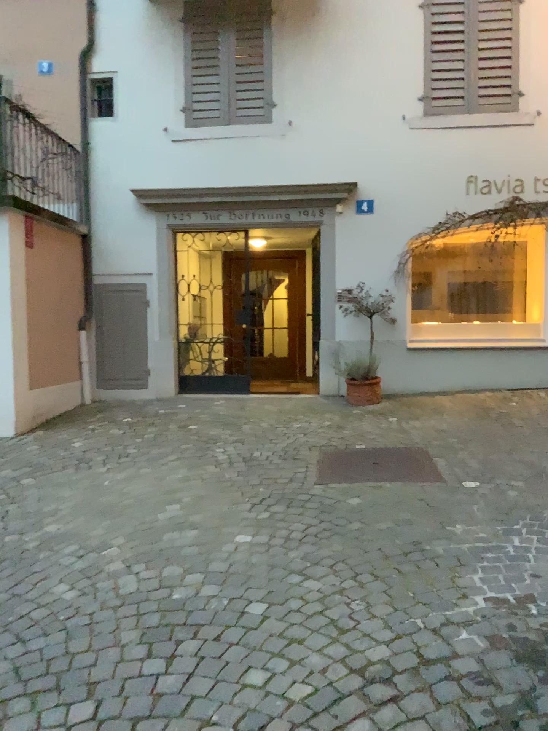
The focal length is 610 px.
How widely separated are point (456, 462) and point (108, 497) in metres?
2.35

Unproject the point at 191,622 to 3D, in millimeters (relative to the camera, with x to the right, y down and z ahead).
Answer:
(-330, 1072, 2457)

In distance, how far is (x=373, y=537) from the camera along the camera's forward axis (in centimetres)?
312

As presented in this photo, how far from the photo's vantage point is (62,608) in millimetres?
2674

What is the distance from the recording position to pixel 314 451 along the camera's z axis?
4.72m

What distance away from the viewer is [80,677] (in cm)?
219

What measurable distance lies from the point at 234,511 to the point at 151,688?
1567 mm

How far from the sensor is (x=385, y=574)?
2701 millimetres

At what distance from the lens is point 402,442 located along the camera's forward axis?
15.6ft

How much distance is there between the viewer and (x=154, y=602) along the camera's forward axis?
2.64m

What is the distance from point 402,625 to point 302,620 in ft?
1.28

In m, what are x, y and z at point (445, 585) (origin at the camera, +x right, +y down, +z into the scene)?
(0.72, 0.95, 2.54)

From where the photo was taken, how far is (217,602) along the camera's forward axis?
2.59 metres

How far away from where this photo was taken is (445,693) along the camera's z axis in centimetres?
188

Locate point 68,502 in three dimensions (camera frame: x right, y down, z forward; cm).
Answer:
(-131, 93, 390)

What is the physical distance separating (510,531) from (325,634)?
1.25 metres
